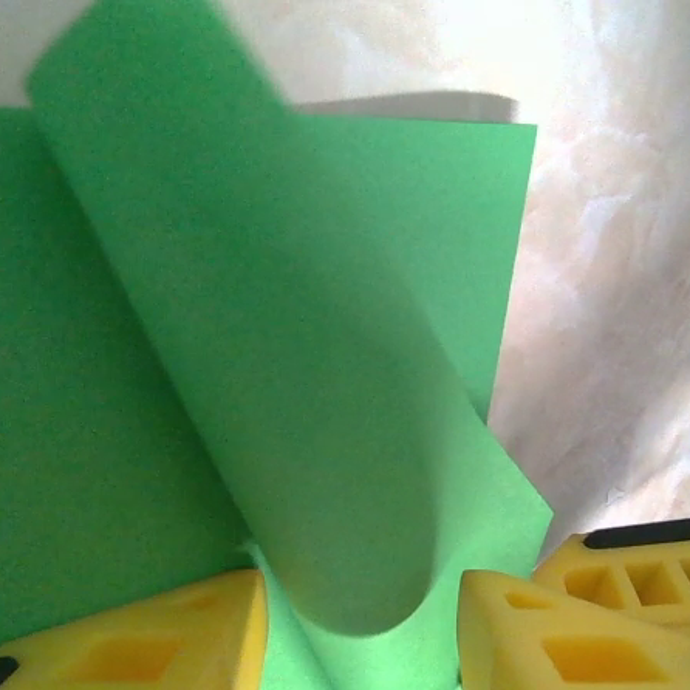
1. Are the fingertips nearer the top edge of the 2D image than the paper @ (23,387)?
no
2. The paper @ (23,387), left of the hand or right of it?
left
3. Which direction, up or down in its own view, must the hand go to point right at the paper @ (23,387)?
up
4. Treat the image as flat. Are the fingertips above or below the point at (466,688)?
above
